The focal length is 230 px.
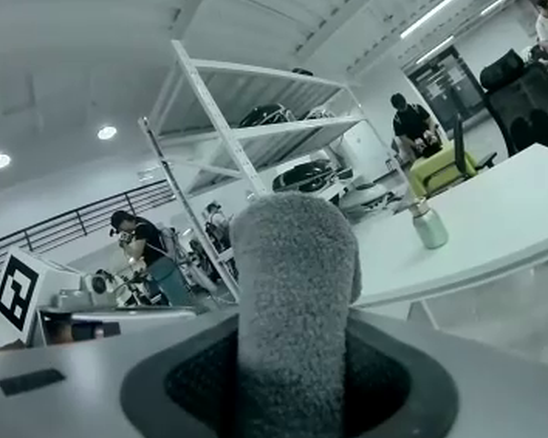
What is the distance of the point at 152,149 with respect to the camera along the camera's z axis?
1.293 meters

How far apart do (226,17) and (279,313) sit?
2.649 metres

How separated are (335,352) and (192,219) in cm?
131.6

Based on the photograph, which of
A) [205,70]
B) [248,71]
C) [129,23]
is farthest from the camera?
[129,23]

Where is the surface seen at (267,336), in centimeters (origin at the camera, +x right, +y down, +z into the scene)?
(-0.2, 3.6, 6.8)

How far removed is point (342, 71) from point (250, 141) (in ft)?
14.801

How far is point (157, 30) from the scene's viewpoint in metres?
1.551

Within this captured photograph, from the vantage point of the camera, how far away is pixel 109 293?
0.746ft

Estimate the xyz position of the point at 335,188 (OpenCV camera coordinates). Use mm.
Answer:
(336, -167, 1246)

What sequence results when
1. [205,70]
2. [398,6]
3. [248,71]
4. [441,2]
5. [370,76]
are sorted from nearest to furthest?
[205,70], [248,71], [441,2], [398,6], [370,76]

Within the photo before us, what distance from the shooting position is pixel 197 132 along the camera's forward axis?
1.570 meters

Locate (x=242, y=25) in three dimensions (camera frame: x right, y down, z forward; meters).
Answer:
(-0.364, -2.016, 1.964)

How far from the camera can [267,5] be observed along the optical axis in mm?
1834

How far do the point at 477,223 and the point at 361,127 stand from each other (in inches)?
237.54

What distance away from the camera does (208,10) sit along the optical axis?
62.64 inches

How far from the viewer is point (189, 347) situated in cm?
7.1

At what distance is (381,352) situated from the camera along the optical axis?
6.4cm

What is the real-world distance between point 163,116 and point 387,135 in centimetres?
571.4

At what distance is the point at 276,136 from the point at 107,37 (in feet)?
5.562

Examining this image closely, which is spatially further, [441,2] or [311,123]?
[441,2]

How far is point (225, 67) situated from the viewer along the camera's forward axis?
3.439 feet

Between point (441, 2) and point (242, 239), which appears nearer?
point (242, 239)

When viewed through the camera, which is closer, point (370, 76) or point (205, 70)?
point (205, 70)
